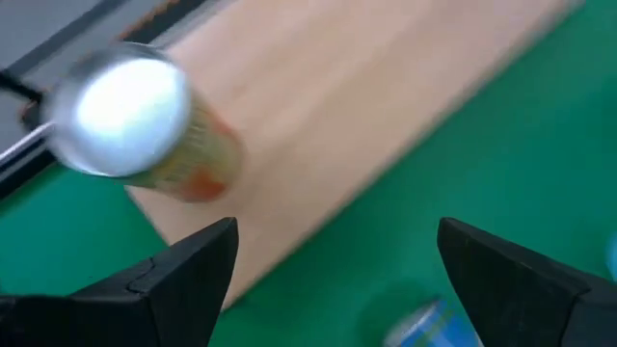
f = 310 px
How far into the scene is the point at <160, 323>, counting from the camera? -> The camera is 6.2 centimeters from the point at <160, 323>.
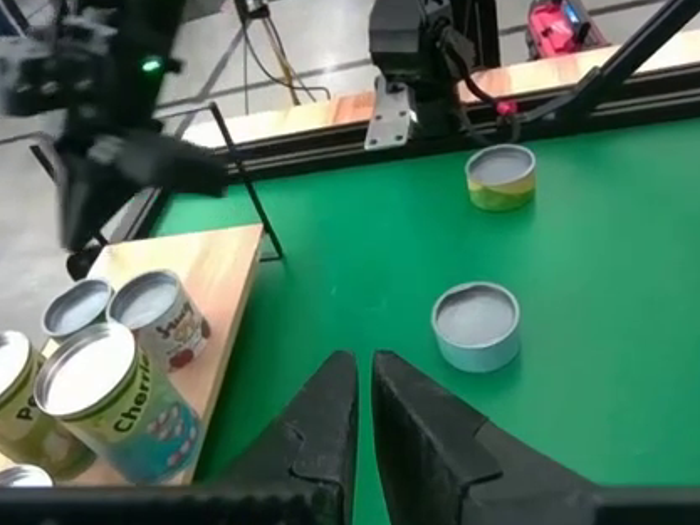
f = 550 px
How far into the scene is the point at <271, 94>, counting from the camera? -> The camera is 300.8 centimeters from the point at <271, 94>.
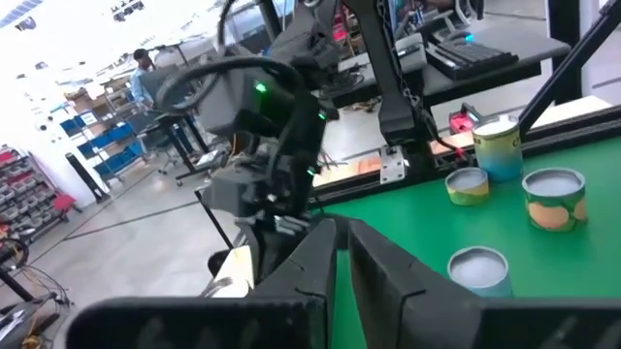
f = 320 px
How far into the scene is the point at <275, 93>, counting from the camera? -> The camera is 27.2 centimeters from the point at <275, 93>.
